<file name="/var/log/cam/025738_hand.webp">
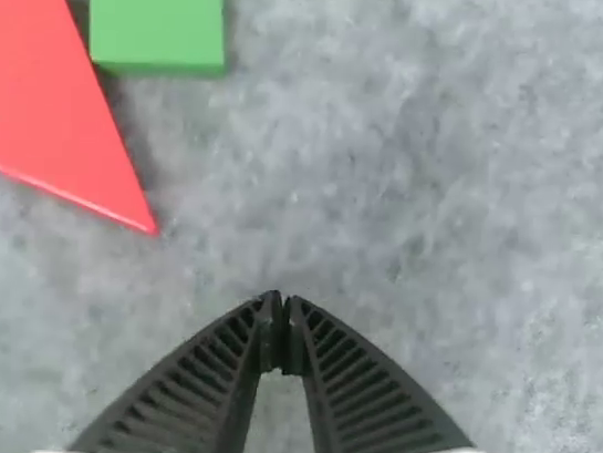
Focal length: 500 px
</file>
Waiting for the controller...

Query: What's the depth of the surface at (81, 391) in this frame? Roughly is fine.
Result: 5 inches.
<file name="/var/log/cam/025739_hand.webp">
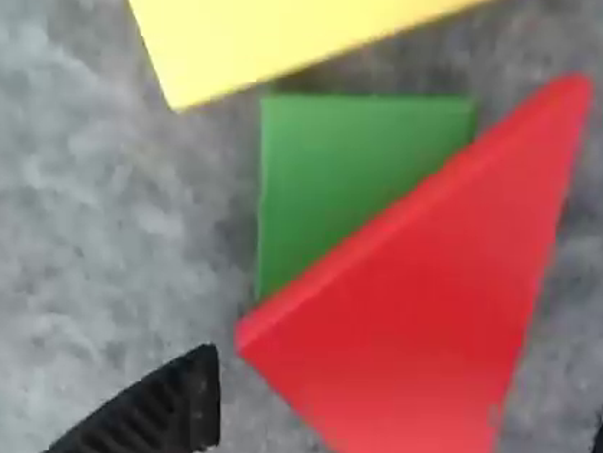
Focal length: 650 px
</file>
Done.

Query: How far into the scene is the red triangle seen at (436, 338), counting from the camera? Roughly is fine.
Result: 4 inches.
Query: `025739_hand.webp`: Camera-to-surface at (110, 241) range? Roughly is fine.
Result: 5 inches.
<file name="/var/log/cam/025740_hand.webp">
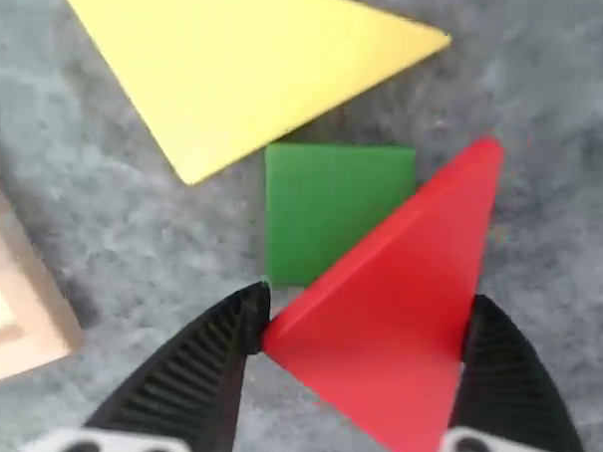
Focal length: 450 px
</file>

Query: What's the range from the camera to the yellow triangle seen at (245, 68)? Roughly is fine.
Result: 4 inches.
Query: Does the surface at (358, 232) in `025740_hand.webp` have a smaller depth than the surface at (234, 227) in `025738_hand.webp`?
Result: Yes.
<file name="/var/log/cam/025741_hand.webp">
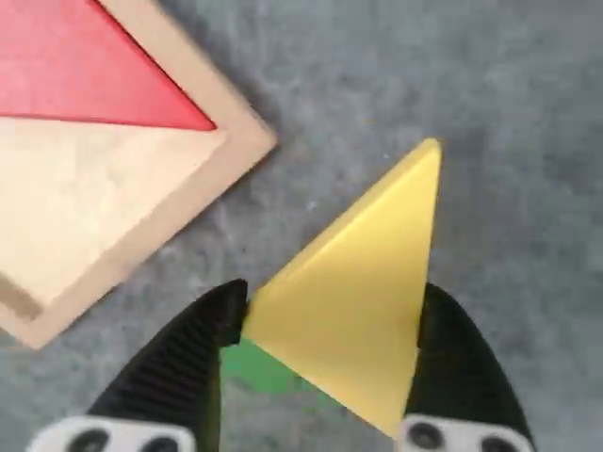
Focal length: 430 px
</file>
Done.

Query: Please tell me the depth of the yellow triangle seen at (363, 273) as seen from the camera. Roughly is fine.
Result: 4 inches.
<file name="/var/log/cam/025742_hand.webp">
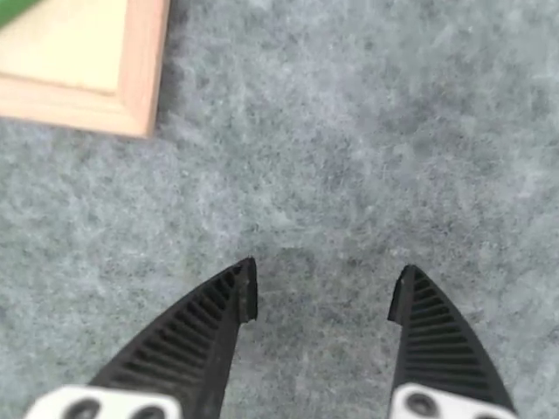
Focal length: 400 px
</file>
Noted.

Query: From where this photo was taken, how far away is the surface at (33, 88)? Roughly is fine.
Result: 4 inches.
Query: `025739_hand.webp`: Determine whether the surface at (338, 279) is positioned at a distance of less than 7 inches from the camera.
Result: Yes.
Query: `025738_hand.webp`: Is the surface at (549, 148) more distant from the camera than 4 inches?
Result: Yes.
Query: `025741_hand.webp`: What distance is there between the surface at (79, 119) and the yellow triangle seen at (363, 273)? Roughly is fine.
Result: 4 inches.
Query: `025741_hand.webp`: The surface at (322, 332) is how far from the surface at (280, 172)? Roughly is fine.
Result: 2 inches.
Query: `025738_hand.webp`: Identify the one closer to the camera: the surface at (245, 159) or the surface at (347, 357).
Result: The surface at (347, 357).
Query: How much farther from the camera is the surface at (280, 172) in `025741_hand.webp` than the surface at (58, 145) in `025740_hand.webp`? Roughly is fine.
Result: 1 inch.
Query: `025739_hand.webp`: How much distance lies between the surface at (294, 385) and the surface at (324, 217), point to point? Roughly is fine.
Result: 1 inch.
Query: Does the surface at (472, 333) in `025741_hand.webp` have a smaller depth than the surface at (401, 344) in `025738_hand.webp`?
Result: Yes.
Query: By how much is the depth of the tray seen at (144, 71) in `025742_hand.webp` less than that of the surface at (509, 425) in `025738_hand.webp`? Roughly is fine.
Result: 2 inches.
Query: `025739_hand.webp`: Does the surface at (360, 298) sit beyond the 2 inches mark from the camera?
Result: Yes.
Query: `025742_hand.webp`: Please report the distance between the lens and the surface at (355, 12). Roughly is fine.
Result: 5 inches.
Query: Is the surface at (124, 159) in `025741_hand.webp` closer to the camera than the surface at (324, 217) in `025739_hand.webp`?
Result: No.
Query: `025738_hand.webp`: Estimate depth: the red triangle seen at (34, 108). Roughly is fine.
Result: 5 inches.
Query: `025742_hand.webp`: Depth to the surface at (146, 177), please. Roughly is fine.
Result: 5 inches.
